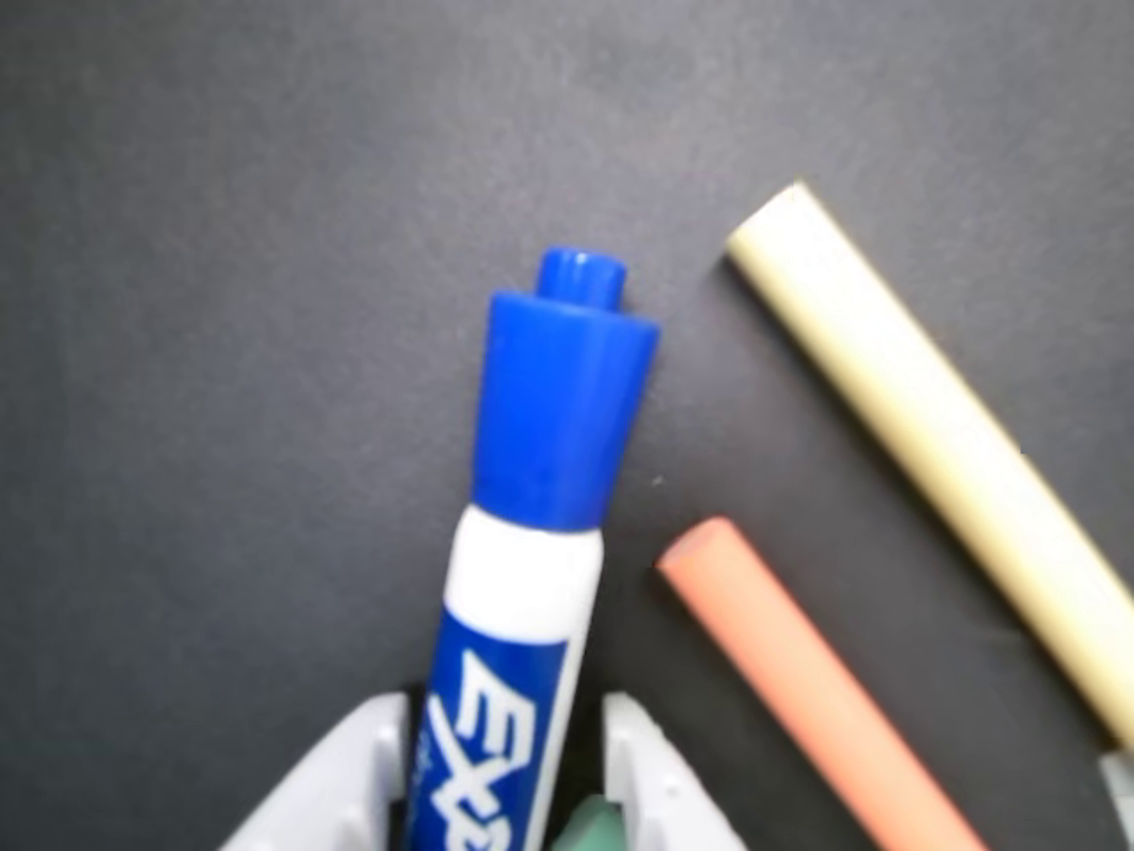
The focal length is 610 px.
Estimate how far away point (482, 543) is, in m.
0.066
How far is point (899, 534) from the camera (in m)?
0.077
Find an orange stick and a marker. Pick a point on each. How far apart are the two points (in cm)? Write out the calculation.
Orange stick: at (722, 580), depth ≈ 7.2 cm
Marker: at (569, 359), depth ≈ 5.9 cm
Difference across the image ≈ 3.0 cm
Depth difference = 7.2 − 5.9 = 1.3 cm
Total distance = √(difference across the image² + depth difference²) = √(3.0² + 1.3²) = 3.3 cm
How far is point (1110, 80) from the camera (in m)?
0.065
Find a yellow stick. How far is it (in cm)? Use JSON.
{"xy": [789, 249], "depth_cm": 6.6}
